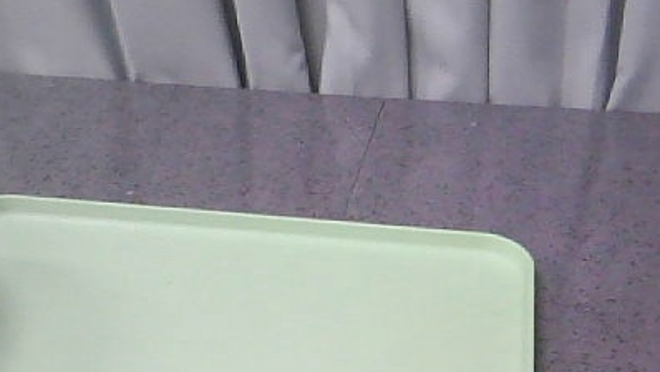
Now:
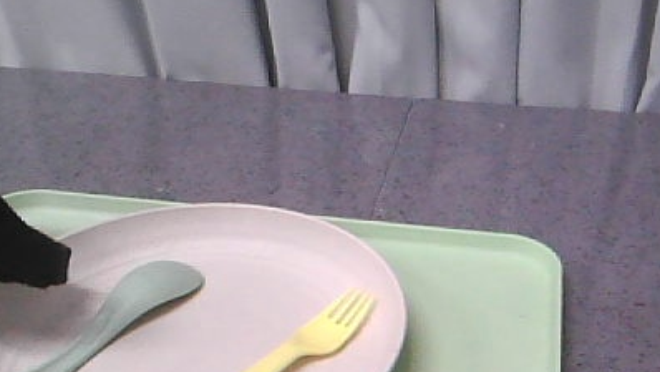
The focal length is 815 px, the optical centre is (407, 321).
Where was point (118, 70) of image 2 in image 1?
[86, 73]
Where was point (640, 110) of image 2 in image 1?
[611, 108]
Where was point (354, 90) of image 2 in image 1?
[325, 91]
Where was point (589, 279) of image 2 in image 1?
[561, 276]
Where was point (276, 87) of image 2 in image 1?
[247, 88]
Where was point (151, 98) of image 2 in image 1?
[120, 101]
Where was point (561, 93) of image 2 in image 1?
[532, 92]
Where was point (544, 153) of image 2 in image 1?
[516, 152]
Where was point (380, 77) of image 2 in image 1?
[351, 77]
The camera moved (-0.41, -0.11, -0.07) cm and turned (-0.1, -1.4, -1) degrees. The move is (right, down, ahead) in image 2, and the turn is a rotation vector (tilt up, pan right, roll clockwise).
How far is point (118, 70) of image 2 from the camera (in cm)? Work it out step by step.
In image 1: (86, 73)
Lens distortion: small
Corrected for the turn = (86, 73) rotated by (0.1, 1.4, 1) degrees = (113, 68)
Disparity in x = 113 - 118 = -5 px, too small to triangulate
Depth by eye ≈ 75.6 cm
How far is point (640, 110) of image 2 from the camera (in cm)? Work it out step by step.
In image 1: (611, 108)
Lens distortion: small
Corrected for the turn = (611, 108) rotated by (0.1, 1.4, 1) degrees = (636, 109)
Disparity in x = 636 - 640 = -4 px, too small to triangulate
Depth by eye ≈ 70.7 cm
